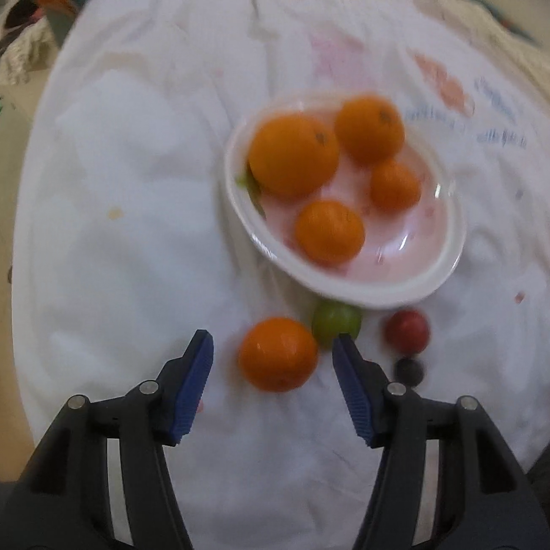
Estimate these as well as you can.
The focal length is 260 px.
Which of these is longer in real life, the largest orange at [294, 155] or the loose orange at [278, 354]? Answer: The largest orange.
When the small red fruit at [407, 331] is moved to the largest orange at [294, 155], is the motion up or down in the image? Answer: Up.
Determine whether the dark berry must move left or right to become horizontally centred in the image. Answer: Left.
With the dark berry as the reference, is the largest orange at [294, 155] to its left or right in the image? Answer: Left.
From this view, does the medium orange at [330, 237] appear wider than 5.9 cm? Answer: No.
